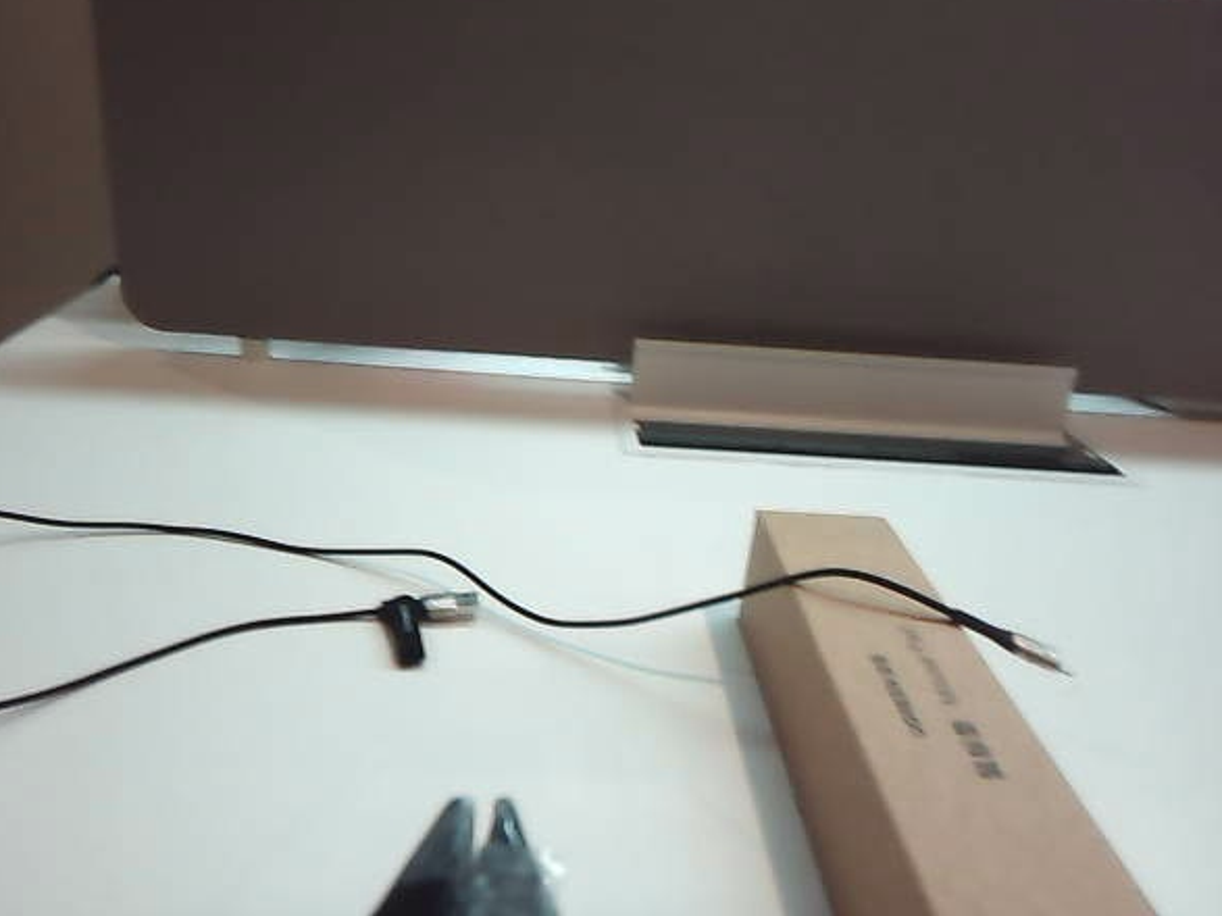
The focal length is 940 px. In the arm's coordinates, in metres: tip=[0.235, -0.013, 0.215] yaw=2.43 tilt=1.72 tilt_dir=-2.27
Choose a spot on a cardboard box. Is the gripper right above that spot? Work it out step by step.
Cardboard box: at (956, 842)
Going straight down, the gripper lands: below the picture
Offset right in the picture ≈ 0.130 m
Offset up in the picture ≈ 0.149 m
Picture right, in the arm's axes = (cos(yaw), sin(yaw)) = (cos(2.43), sin(2.43)) = (-0.757, 0.653)
Picture up, in the arm's axes = (-sin(yaw), cos(yaw)) = (-0.653, -0.757)
Move = offset right * picture right + offset up * picture up = 0.130 * (-0.757, 0.653) + 0.149 * (-0.653, -0.757) = (-0.196, -0.028) m
Target = tip + move = (0.235, -0.013) + (-0.196, -0.028) = (0.039, -0.041) m
Distance to move = sqrt((-0.196)^2 + (-0.028)^2) = 0.198 m
Lined up (within 0.02 m)? 0.198 >= 0.02, so no
